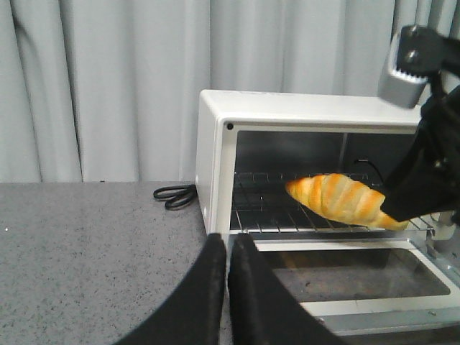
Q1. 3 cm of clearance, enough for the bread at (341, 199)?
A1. nope

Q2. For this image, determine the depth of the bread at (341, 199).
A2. The depth of the bread at (341, 199) is 43 cm.

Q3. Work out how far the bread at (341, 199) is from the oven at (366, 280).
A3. In the real scene, the bread at (341, 199) and the oven at (366, 280) are separated by 11 cm, point to point.

